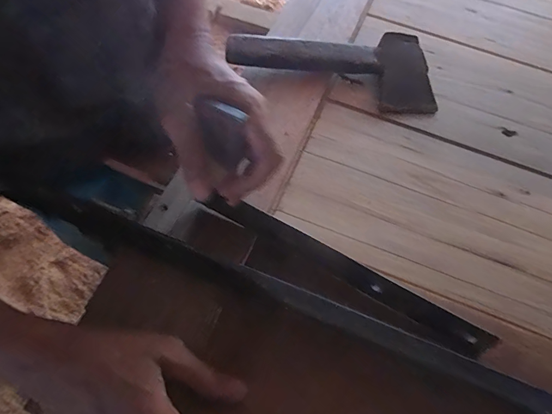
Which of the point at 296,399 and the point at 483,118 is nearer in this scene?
the point at 296,399

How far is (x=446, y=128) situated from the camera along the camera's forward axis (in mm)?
470

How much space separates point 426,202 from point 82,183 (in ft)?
1.15

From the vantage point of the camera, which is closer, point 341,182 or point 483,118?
point 341,182

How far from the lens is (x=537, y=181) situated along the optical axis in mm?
436

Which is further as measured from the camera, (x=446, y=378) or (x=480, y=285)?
(x=480, y=285)

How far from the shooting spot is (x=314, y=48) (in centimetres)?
48.1

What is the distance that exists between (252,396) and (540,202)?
0.37 metres

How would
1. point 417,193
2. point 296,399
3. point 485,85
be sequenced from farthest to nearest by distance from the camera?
1. point 485,85
2. point 417,193
3. point 296,399

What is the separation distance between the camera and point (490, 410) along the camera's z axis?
1.018 feet

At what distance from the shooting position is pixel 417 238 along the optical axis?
0.39m

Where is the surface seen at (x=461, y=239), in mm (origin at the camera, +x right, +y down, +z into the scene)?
(192, 34, 395)

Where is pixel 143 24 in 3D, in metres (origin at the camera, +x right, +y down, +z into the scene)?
(-0.094, -0.129, 0.270)

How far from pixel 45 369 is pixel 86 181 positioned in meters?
0.17

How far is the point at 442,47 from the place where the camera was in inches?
21.51

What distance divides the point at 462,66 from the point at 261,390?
1.612 ft

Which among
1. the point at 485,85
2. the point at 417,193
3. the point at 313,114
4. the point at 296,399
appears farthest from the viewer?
the point at 485,85

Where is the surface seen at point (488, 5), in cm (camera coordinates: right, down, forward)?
(33.5, -31.8, 60.1)

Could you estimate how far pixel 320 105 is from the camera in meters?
0.47

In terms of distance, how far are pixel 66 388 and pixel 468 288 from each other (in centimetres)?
35.0

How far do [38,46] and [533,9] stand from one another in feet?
2.30

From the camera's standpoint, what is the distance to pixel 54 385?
263 mm

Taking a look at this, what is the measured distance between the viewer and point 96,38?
0.24 meters
